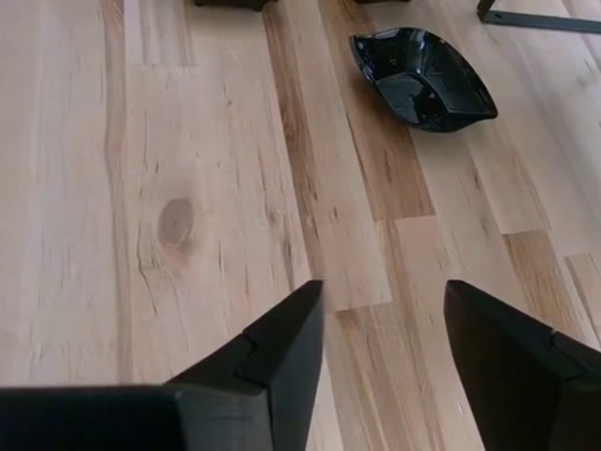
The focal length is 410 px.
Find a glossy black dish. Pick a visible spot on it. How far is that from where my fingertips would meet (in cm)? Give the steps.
Where the fingertips would meet: at (391, 295), depth: about 10.9 cm
Glossy black dish: at (428, 85), depth: about 28.1 cm
Ahead = object depth - fingertip depth = 28.1 - 10.9 = 17.2 cm
Right of the fingertips: about 4.2 cm
Down from the fingertips: about -11.5 cm
Distance = sqrt(ahead^2 + right^2 + down^2) = sqrt(17.2^2 + 4.2^2 + (-11.5)^2) = 21.1 cm
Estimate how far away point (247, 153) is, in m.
0.241
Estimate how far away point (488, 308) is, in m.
0.085
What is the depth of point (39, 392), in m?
0.035
